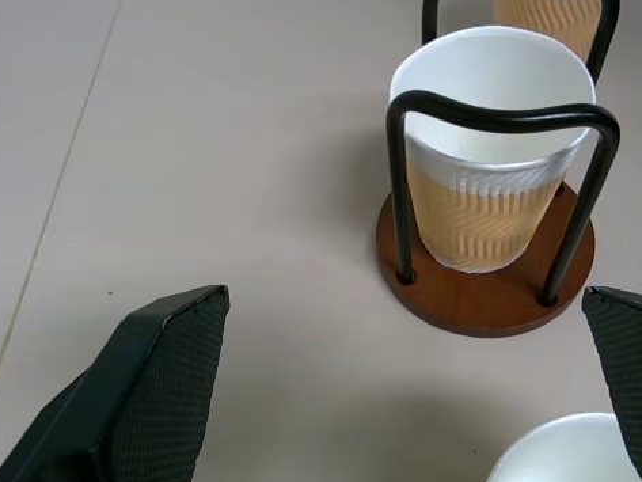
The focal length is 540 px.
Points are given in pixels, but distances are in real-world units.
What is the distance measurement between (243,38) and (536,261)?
25.6 centimetres

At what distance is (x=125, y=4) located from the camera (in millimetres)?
430

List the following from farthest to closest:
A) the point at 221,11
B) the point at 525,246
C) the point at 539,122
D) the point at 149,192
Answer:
the point at 221,11 → the point at 149,192 → the point at 525,246 → the point at 539,122

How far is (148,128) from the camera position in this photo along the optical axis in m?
0.351

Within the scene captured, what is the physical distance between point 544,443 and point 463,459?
0.254 ft

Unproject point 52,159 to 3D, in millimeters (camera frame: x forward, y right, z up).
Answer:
(349, -170, 51)

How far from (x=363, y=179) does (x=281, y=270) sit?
0.071 metres

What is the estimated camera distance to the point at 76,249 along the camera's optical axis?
0.308 m

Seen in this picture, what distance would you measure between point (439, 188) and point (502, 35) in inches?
2.65

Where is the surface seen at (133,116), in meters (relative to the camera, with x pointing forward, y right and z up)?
(0.360, -0.122, 0.081)

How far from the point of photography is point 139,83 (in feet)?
1.234

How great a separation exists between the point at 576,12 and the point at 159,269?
25.5 cm

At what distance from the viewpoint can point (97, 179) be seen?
0.334 meters

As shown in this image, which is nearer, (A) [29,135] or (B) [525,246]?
(B) [525,246]

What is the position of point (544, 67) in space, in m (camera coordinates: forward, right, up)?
(0.206, 0.087, 0.068)

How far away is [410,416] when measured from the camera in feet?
0.756

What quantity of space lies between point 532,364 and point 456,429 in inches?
1.82

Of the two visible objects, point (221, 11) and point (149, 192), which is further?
point (221, 11)

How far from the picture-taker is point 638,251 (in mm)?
256

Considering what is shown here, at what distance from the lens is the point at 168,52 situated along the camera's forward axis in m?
0.390

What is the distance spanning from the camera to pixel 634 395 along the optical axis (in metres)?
0.084

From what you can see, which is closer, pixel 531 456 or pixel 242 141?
pixel 531 456

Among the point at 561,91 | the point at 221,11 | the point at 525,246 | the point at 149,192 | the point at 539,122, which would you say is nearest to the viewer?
the point at 539,122
